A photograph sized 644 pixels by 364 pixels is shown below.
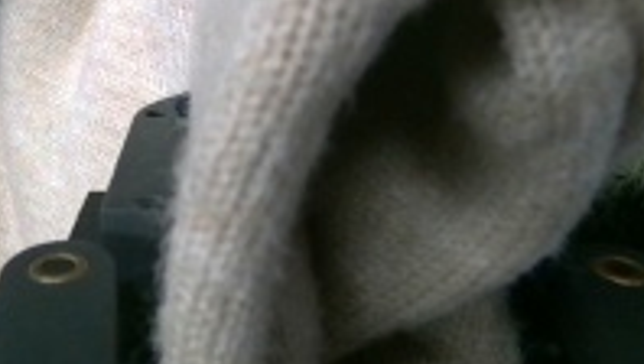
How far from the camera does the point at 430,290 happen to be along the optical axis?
0.066 metres

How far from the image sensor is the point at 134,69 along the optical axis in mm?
132

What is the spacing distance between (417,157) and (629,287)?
2.8cm

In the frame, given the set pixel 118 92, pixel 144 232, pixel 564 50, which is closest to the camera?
pixel 564 50

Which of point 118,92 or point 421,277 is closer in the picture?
point 421,277

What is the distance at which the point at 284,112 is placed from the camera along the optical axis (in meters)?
0.056

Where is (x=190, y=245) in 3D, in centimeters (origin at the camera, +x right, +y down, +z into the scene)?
(-1.1, 0.5, 5.9)

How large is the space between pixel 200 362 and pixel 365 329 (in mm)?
16

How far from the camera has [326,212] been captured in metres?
0.067

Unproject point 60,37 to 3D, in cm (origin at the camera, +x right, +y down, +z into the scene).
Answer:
(-5.7, -3.1, 14.6)

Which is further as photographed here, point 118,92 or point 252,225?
point 118,92

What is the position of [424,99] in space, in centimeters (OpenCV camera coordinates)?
(0.9, -0.7, 6.3)

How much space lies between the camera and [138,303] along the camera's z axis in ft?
0.240

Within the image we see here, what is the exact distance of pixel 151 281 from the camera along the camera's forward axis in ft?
0.249

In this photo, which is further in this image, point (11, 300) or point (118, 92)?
point (118, 92)

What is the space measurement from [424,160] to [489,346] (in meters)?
0.019

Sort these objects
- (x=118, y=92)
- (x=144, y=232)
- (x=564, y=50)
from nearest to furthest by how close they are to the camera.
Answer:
(x=564, y=50)
(x=144, y=232)
(x=118, y=92)

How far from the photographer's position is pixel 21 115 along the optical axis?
15.1 cm

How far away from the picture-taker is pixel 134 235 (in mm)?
79

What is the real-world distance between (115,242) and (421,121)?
0.123 feet

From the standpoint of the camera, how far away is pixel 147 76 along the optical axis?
13.0 centimetres
